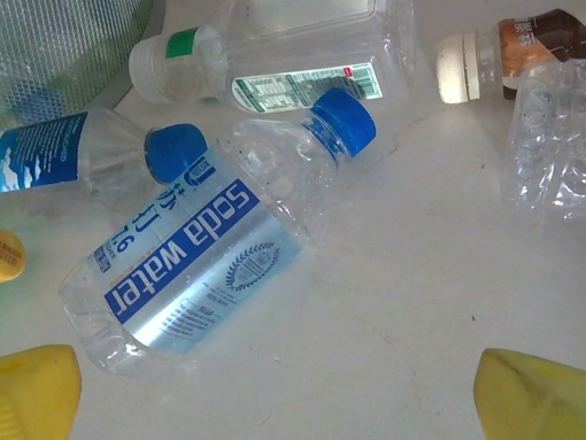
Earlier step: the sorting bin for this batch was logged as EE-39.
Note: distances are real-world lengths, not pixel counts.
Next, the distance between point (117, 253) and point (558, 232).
Just about 0.193 metres.
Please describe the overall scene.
Several empty plastic bottles lie on a pale surface, with a clear one labelled in blue and silver near the middle. Part of a mesh container shows in the upper left corner. Two yellow gripper fingers reach in from the bottom corners.
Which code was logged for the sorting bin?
Bin code EE-39
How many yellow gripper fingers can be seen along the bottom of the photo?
There are two yellow gripper fingers.
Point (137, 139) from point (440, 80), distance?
Around 0.158 metres, point to point.
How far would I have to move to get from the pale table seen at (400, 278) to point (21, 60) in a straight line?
approx 0.237 metres
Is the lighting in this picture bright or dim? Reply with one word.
Dim
